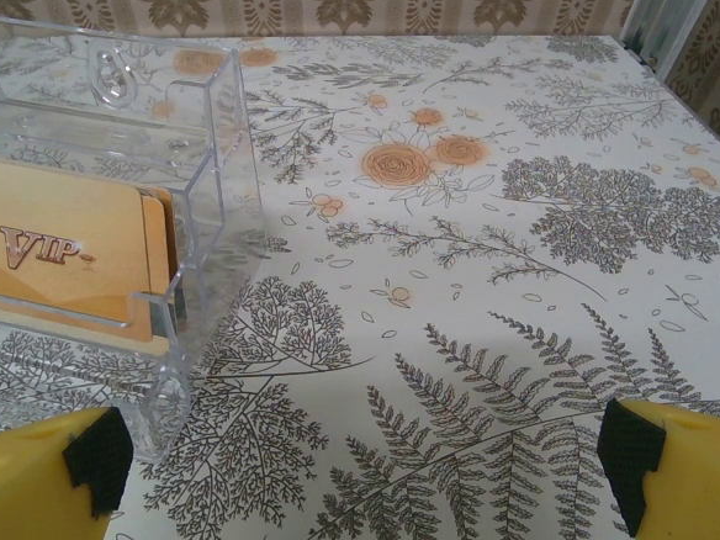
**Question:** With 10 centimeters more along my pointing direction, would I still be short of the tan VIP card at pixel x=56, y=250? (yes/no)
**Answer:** no

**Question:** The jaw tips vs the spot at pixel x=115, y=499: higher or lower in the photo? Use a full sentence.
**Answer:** The jaw tips are higher in the photo.

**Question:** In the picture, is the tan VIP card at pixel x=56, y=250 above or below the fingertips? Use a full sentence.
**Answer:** The tan VIP card at pixel x=56, y=250 appears above the fingertips in the picture.

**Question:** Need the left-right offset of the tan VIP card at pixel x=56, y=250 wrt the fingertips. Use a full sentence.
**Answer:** The horizontal offset in the image from the tool tip to the tan VIP card at pixel x=56, y=250 is 93 millimeters to the left.

